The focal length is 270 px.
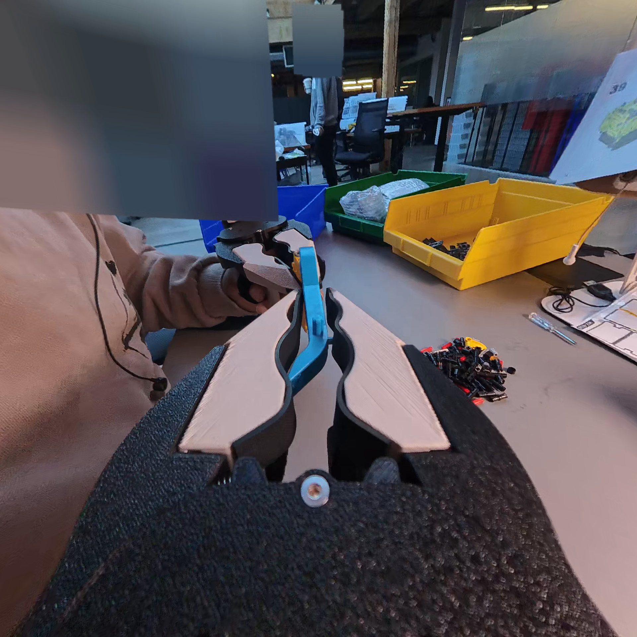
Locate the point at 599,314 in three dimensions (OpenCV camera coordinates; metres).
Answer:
(0.349, -0.006, 0.332)

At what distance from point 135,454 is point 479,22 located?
7.023 metres

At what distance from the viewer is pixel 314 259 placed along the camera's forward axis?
0.464 feet

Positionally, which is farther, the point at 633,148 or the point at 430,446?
the point at 633,148

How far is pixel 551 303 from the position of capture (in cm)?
36.9

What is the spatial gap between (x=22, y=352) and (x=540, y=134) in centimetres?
585.6

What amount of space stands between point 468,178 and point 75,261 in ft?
17.827

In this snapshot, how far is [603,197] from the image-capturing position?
0.411m

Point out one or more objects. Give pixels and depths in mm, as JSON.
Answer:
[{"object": "loose pins", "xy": [472, 370], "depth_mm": 280}]

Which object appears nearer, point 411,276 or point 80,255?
point 80,255

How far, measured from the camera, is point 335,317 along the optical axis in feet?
0.404

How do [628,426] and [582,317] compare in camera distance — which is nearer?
[628,426]

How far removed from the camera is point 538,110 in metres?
3.913

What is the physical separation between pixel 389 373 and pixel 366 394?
0.012m

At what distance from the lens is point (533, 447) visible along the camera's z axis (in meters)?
0.222

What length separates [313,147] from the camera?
10.367 ft

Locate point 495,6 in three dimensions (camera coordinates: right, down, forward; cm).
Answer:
(273.6, -482.8, 413.1)

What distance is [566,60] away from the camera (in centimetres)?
332.2
